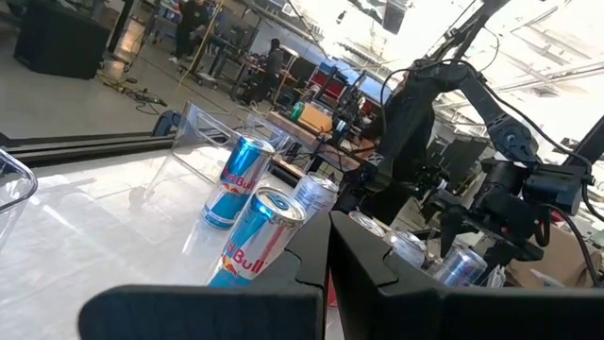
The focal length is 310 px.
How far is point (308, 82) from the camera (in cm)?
415.0
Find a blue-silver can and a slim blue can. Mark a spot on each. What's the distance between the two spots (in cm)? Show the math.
Blue-silver can: pixel (269, 223), depth ~ 26.3 cm
Slim blue can: pixel (243, 169), depth ~ 42.9 cm
Gap in the image plane ~ 7.3 cm
Depth gap = 42.9 - 26.3 = 16.6 cm
Straight-line distance = sqrt(gap in the image plane**2 + depth gap**2) = sqrt(7.3**2 + 16.6**2) = 18.1 cm
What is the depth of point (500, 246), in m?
0.504
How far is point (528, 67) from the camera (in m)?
3.572
